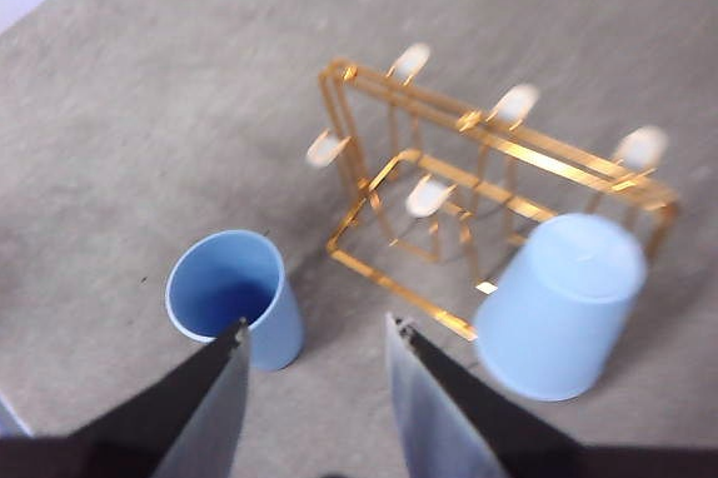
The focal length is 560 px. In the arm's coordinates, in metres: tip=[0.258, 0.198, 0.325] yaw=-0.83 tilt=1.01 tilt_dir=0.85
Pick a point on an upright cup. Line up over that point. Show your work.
Upright cup: pixel (229, 297)
Going straight down, the gripper lands: below the picture
Offset right in the picture ≈ -0.119 m
Offset up in the picture ≈ 0.156 m
Picture right, in the arm's axes = (cos(yaw), sin(yaw)) = (cos(-0.83), sin(-0.83)) = (0.675, -0.738)
Picture up, in the arm's axes = (-sin(yaw), cos(yaw)) = (0.738, 0.675)
Move = offset right × picture right + offset up × picture up = -0.119 × (0.675, -0.738) + 0.156 × (0.738, 0.675) = (0.035, 0.193) m
Goal = tip + move = (0.258, 0.198) + (0.035, 0.193) = (0.293, 0.391) m
Length of the move = √(0.035² + 0.193²) = 0.196 m
Already lined up (within 0.02 m)? 0.196 ≥ 0.02, so no
